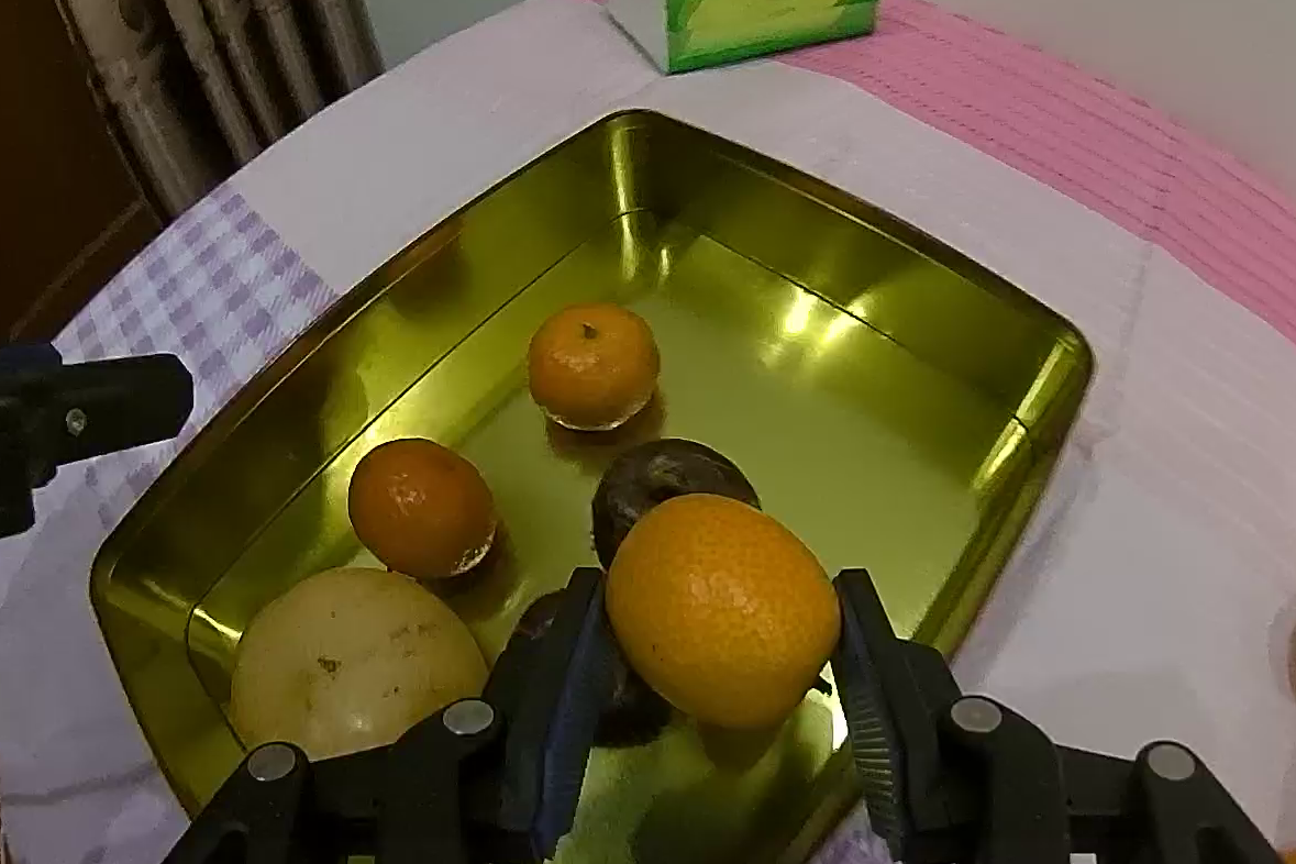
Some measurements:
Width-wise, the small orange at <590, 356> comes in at 36 millimeters.
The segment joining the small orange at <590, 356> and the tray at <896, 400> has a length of 94 millimeters.
